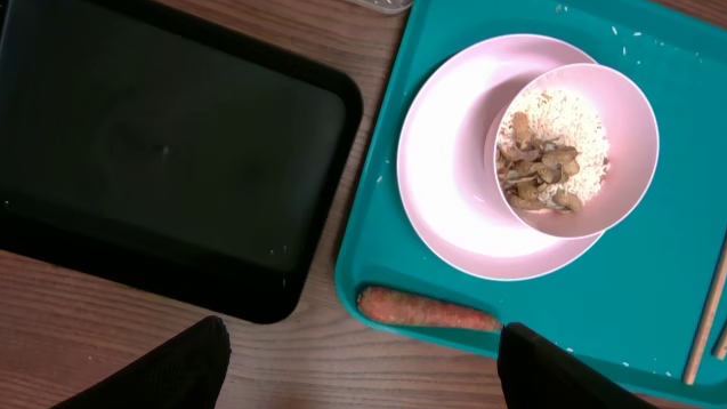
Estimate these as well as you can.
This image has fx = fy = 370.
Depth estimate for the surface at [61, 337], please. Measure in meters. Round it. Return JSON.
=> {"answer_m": 0.30}
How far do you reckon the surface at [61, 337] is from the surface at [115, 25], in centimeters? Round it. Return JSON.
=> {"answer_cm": 25}
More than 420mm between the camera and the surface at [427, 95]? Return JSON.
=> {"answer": false}
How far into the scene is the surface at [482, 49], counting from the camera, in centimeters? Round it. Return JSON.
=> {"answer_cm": 27}
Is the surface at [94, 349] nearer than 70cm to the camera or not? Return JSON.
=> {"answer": true}
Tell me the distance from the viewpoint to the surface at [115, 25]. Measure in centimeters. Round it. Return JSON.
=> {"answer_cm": 27}
